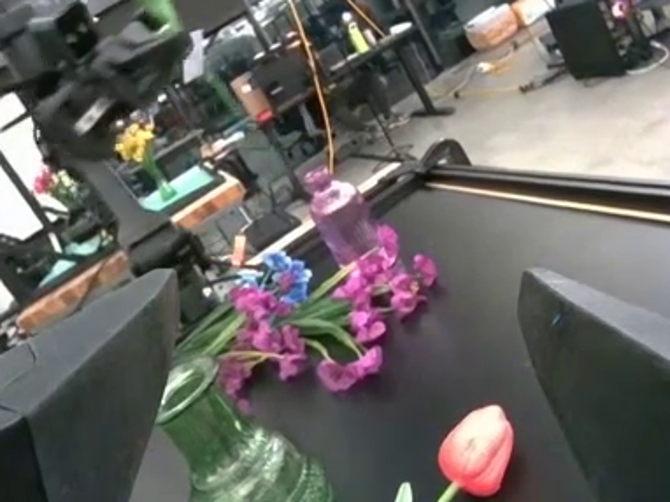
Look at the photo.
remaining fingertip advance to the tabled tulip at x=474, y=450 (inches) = 5
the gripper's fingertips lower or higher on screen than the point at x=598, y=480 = higher
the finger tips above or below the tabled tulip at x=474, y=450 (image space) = above
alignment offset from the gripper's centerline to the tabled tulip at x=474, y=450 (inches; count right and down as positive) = (3, 7)
